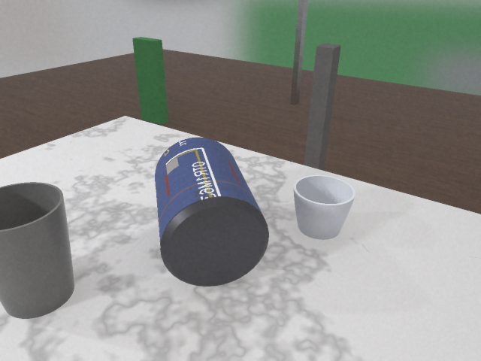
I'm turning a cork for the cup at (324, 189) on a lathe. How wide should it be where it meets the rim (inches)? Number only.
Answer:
1.9
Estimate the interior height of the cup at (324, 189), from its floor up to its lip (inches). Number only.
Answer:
1.4
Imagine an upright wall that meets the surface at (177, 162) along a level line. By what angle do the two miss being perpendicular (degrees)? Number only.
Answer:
30
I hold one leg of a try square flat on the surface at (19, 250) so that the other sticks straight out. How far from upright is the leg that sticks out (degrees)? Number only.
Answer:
86
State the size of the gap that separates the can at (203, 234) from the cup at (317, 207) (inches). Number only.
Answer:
1.5
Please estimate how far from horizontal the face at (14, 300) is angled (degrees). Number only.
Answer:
84
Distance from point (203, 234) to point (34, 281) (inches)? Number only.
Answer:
4.1
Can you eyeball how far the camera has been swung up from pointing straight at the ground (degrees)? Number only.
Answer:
62
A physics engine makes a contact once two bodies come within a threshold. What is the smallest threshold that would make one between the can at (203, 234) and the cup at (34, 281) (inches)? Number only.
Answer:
2.3
